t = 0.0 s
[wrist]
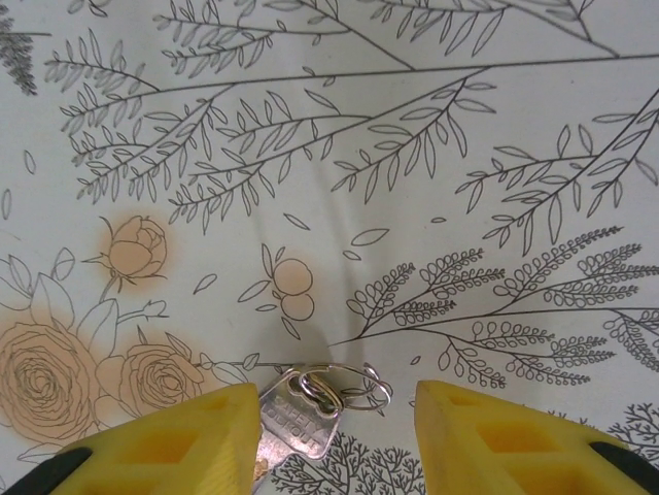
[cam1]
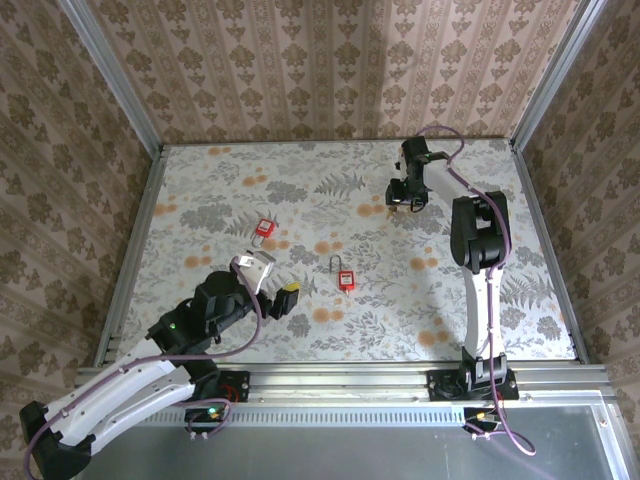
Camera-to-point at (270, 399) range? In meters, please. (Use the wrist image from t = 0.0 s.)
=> 0.109
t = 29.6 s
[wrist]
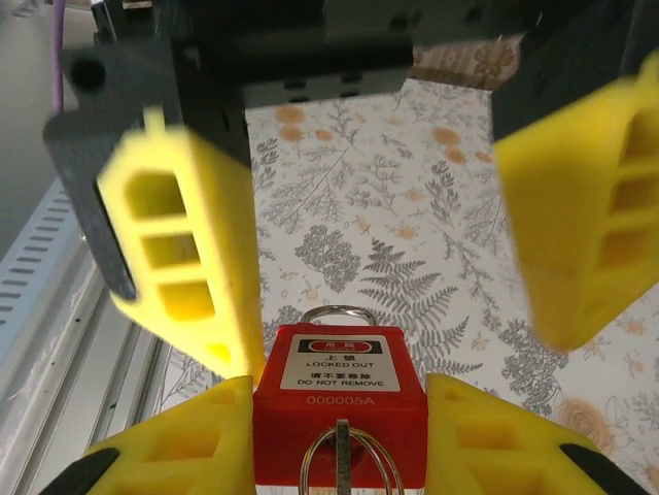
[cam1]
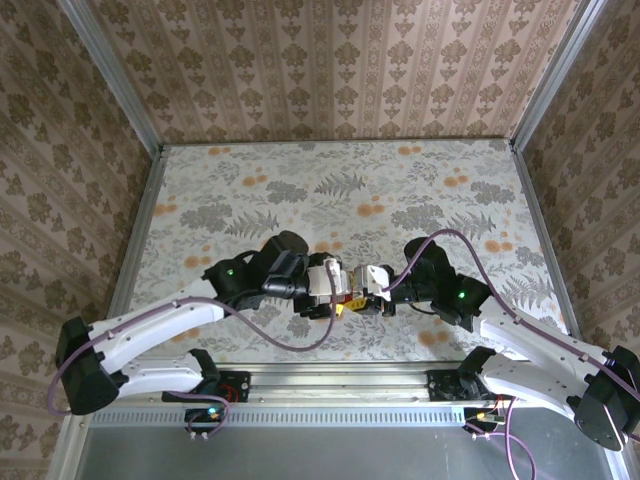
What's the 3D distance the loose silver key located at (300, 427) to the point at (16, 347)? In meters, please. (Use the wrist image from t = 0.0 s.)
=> 0.092
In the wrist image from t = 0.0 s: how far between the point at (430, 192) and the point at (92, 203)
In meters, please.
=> 0.090
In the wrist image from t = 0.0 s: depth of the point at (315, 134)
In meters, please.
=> 0.095
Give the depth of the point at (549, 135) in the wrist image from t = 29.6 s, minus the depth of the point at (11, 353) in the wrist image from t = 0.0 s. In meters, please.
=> -0.030
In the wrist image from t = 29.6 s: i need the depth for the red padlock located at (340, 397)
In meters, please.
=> 0.081
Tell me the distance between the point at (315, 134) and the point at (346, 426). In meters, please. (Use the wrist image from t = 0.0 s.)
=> 0.075
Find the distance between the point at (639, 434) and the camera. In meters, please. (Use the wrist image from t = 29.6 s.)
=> 0.300
